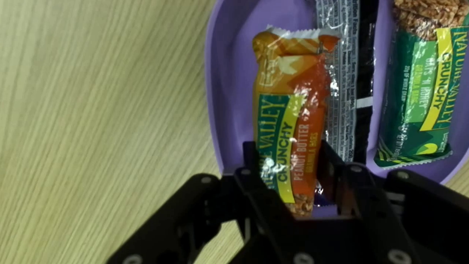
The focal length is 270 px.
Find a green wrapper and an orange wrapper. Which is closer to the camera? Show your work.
Green wrapper: pixel (420, 95), depth ≈ 17.6 cm
Orange wrapper: pixel (291, 117), depth ≈ 14.3 cm
Depths: 14.3 < 17.6
Closer to the camera: orange wrapper
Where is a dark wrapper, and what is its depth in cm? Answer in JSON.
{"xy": [345, 84], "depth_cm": 17.1}
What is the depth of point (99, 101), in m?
0.184
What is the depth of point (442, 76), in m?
0.171
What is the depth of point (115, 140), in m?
0.195
